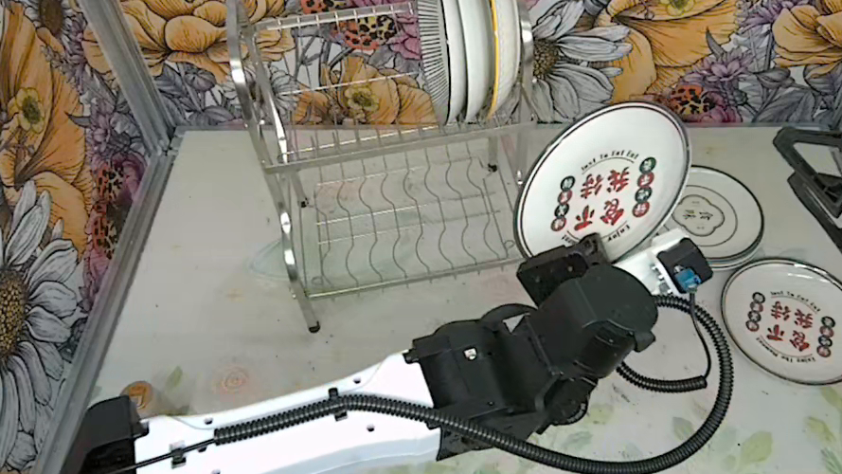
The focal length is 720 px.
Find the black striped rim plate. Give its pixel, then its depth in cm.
(438, 4), 72.3 cm
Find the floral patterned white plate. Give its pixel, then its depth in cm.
(783, 313), 100.8 cm
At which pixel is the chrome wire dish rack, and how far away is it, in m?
(323, 30), 1.126 m
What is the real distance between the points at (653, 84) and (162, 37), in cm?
80.1
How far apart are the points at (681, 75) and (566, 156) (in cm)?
52.4
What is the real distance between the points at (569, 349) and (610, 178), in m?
0.278
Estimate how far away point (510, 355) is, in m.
0.519
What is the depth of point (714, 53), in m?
1.168
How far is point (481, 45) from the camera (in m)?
0.749
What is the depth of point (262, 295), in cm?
103.7
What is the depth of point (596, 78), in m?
1.208
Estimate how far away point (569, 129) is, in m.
0.773
